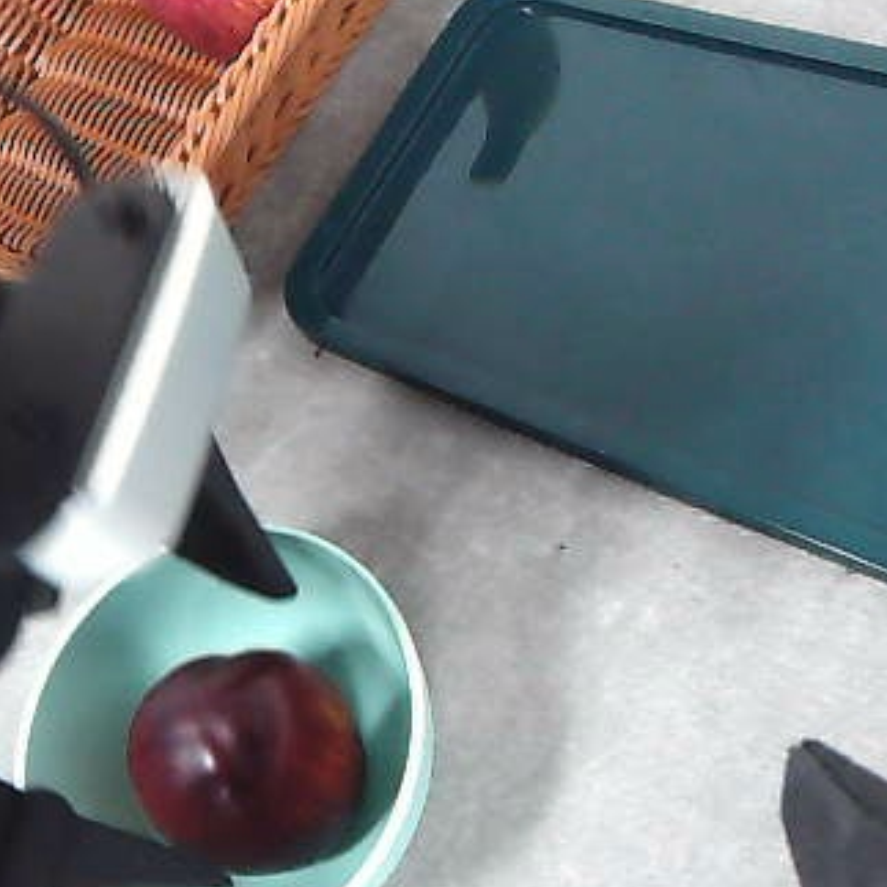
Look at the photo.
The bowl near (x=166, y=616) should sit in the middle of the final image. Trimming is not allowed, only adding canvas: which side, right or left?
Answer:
left
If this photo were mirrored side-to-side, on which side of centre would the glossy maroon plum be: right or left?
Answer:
right
